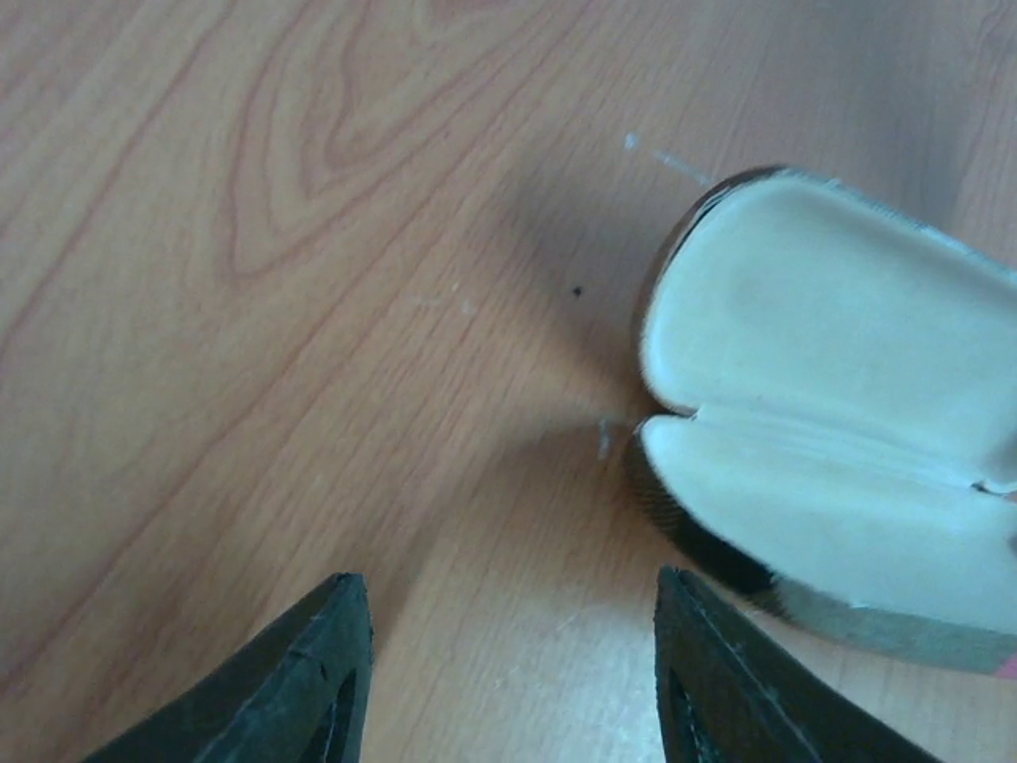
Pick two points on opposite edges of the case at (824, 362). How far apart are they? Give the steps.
Real size ≈ 8.7 cm
Endpoints: (824, 178), (824, 635)
Apparent size = 635 − 178 = 457 px
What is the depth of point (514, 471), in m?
0.14
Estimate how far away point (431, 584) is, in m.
0.12
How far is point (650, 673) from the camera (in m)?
0.14
